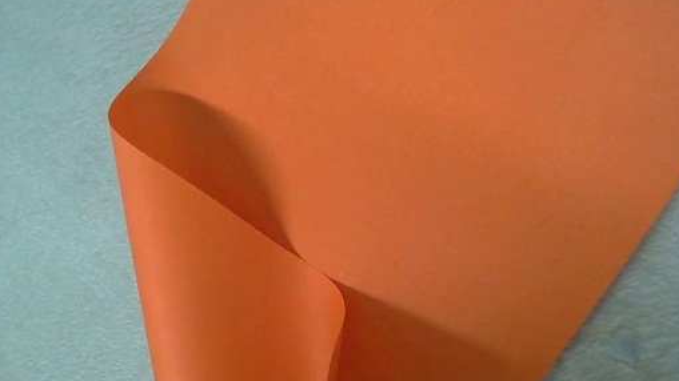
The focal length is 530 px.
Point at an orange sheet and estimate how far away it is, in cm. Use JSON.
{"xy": [416, 144], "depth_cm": 8.8}
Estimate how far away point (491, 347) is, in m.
0.082
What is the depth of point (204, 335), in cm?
10.3
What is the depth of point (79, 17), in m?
0.128
